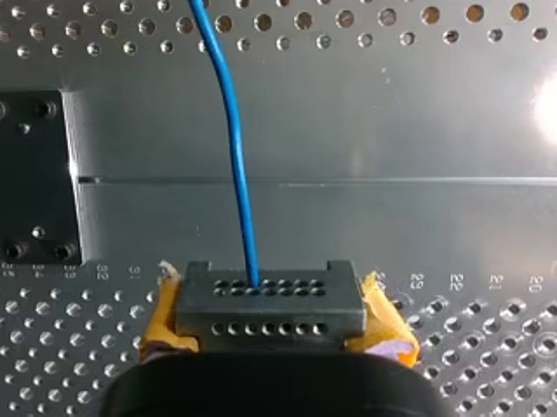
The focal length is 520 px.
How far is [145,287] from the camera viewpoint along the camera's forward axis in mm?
305

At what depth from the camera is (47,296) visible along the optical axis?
0.313 metres

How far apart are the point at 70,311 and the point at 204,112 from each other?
149 mm

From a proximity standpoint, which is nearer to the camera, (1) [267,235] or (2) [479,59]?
(2) [479,59]

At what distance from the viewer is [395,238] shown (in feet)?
0.926

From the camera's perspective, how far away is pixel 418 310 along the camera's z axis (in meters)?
0.290

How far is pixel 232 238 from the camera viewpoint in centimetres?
29.2

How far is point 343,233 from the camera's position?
0.933 feet

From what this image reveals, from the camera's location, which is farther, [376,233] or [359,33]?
[376,233]

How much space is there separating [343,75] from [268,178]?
65mm

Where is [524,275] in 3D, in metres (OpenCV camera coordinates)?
(0.129, 0.035, 0.279)

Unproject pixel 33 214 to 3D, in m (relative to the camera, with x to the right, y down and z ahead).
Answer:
(-0.140, 0.003, 0.297)

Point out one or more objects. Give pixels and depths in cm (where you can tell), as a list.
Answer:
- black plate (28, 172): 29.1 cm
- blue cable (234, 148)

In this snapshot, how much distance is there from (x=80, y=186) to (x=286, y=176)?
0.117 metres

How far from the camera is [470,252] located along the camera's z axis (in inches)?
11.00

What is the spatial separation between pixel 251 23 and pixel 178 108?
57mm

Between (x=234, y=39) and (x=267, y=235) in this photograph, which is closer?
(x=234, y=39)

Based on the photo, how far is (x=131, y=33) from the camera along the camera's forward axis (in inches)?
10.69
